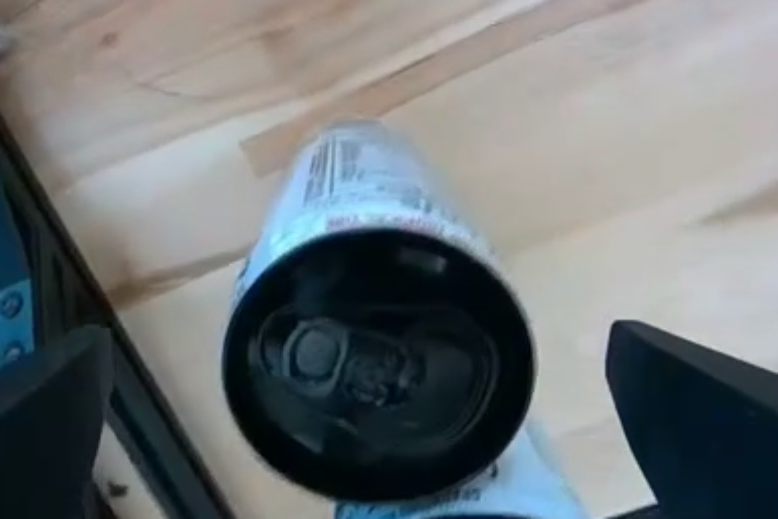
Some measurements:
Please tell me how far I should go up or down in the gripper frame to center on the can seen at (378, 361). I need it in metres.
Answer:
down by 0.004 m
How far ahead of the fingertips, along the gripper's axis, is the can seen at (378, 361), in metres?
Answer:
0.006 m
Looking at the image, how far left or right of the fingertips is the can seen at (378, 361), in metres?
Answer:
right by 0.004 m
